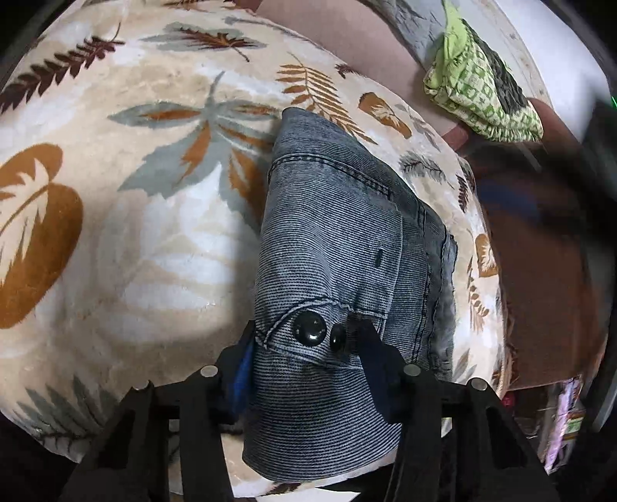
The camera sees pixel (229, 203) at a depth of 13.9 cm.
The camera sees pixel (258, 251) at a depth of 14.2 cm.
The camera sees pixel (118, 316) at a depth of 8.6 cm.
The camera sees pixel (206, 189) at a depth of 13.2 cm.
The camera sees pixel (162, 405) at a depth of 5.9 cm.
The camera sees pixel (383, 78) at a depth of 43.8 cm.
